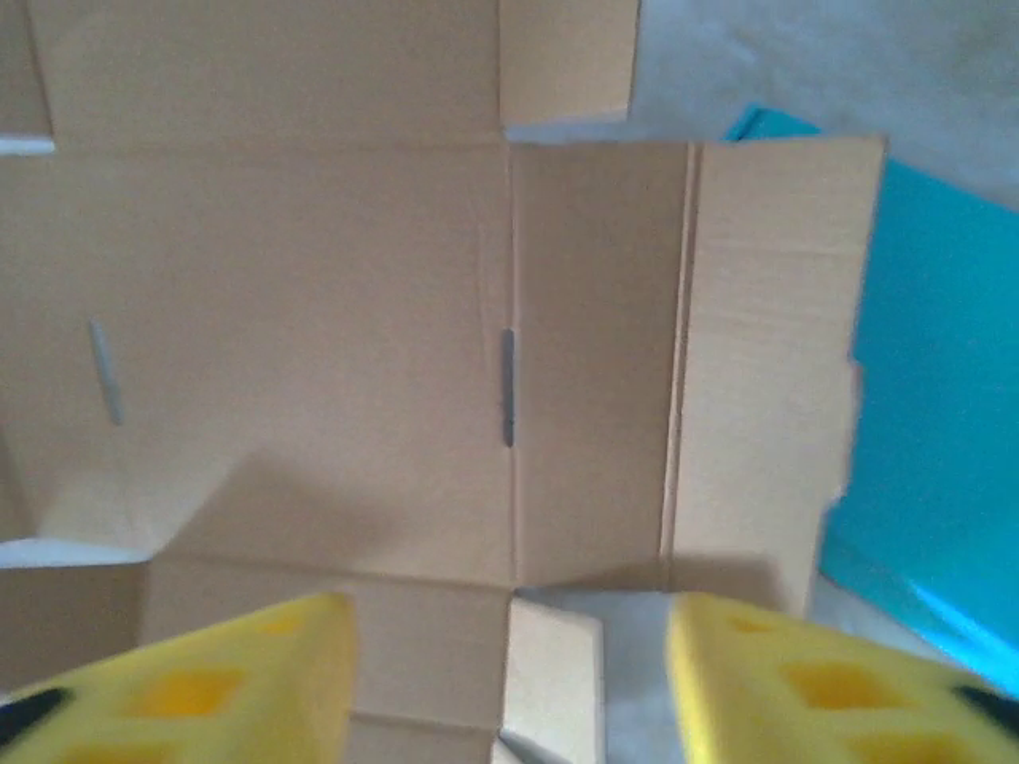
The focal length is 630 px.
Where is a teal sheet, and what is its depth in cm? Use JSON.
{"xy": [940, 462], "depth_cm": 19.0}
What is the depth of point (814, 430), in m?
0.157
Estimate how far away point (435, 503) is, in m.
0.220
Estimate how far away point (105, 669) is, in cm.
6.8
